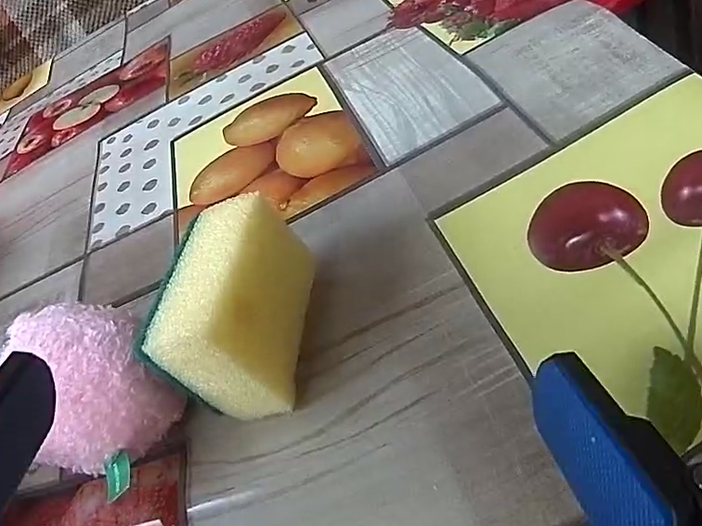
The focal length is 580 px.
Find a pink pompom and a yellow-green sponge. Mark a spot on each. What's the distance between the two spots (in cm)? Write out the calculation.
Pink pompom: pixel (116, 405), depth ≈ 15.4 cm
Yellow-green sponge: pixel (225, 326), depth ≈ 14.9 cm
Gap across the image ≈ 4.3 cm
Depth gap = 15.4 − 14.9 = 0.5 cm
Distance = √(gap across the image² + depth gap²) = √(4.3² + 0.5²) = 4.3 cm
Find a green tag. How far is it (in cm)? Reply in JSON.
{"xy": [116, 472], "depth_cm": 15.4}
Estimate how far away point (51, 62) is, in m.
0.633
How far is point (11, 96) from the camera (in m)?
0.618
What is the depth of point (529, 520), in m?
0.109
